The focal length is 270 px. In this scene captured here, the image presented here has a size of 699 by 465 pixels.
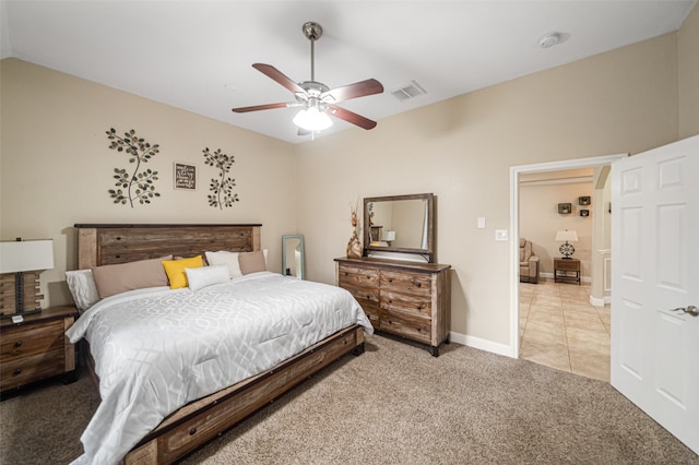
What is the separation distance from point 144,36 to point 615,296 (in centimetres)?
461

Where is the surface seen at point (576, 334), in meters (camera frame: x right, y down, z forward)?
(2.98, 1.34, 3.60)

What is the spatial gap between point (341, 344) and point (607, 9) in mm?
3520

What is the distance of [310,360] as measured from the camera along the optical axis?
2.48 meters

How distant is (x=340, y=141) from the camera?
454 cm

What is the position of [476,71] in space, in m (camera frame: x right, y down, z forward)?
(1.31, -1.66, 2.81)

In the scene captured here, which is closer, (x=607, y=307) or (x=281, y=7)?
(x=281, y=7)

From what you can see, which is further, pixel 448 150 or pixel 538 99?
pixel 448 150

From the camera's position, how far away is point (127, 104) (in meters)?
3.20

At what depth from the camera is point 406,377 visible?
2627 millimetres

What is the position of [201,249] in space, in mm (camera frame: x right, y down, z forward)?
(-2048, 234, 3781)

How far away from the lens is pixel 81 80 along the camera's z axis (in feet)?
9.51

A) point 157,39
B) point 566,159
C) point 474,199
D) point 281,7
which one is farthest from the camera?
point 474,199

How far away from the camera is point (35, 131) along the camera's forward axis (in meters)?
2.66

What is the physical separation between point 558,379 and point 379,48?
3465 mm

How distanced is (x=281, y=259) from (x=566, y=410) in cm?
420

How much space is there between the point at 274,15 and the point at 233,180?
2.70 metres

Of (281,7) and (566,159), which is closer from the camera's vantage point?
(281,7)

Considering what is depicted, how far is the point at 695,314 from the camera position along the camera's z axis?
1755 mm

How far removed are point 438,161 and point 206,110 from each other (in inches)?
125

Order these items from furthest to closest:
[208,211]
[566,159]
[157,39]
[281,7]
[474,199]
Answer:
1. [208,211]
2. [474,199]
3. [566,159]
4. [157,39]
5. [281,7]

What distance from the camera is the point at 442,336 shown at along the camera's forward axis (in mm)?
3211

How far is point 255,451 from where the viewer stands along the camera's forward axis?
177cm
